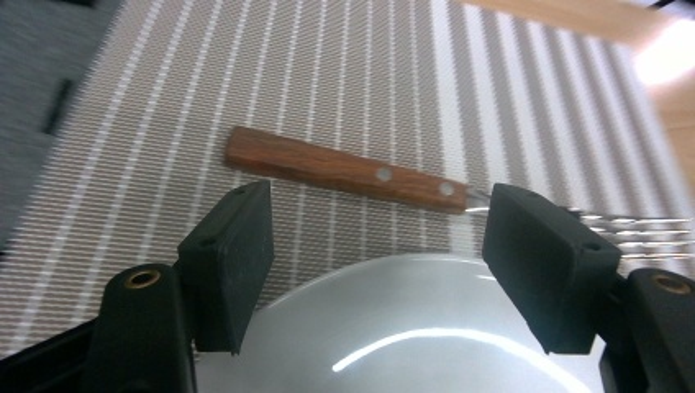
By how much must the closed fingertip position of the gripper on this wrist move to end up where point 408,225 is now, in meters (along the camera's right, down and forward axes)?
(0.016, 0.004, 0.033)

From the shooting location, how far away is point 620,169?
19.1 cm

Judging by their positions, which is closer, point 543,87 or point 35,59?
point 543,87

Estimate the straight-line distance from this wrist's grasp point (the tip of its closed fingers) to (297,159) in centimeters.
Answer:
4.2

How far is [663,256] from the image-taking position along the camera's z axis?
6.79 inches

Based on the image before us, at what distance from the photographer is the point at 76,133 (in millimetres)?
131

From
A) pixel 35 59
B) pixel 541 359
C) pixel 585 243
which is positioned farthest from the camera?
pixel 35 59

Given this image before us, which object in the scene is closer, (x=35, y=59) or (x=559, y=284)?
(x=559, y=284)

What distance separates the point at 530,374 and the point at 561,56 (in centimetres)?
19.1

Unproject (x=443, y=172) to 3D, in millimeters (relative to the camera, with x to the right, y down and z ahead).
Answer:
(44, -11, 162)

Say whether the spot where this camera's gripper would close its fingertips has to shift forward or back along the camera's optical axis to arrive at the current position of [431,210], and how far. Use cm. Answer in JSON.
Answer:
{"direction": "forward", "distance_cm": 3.7}

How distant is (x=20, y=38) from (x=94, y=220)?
1.01 m

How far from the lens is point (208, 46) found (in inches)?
6.35

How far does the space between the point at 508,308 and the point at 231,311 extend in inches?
3.92

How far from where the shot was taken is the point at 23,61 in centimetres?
78.3

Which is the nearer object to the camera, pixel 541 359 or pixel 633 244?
pixel 541 359

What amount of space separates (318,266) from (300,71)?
9.3cm

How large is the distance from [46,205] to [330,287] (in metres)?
0.10

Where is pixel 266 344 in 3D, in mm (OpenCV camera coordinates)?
(-24, 43, 103)

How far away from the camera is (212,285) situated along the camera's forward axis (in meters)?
0.07

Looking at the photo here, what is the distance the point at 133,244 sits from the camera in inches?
4.74

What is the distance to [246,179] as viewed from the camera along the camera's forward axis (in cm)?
13.9

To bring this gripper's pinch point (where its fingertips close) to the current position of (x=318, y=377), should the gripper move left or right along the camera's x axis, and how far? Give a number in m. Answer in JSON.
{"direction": "left", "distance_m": 0.019}

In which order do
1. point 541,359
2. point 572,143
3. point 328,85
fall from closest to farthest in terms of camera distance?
point 541,359
point 328,85
point 572,143

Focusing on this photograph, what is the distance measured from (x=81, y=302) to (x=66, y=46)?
3.242 feet

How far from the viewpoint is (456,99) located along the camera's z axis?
184 mm

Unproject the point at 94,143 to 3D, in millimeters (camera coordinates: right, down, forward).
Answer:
(-94, -20, 131)
